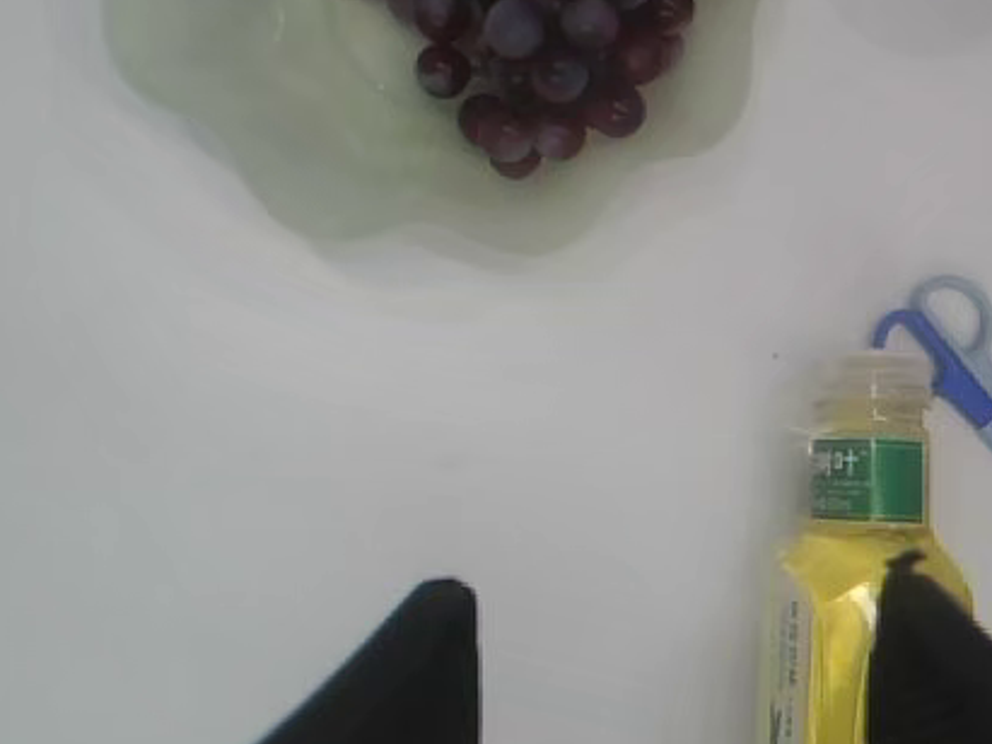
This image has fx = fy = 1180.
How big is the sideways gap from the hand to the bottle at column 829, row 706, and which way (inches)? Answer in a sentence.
Taken left-right from the claw, the bottle at column 829, row 706 is located 2.0 in to the right.

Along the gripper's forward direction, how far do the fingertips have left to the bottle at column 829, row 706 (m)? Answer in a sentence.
For the fingertips to be even with the bottle at column 829, row 706, the arm must advance 0.214 m.

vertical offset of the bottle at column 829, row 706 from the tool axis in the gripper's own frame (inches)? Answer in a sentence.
In the gripper's frame, the vertical correction needed to align with the bottle at column 829, row 706 is 6.7 in down.

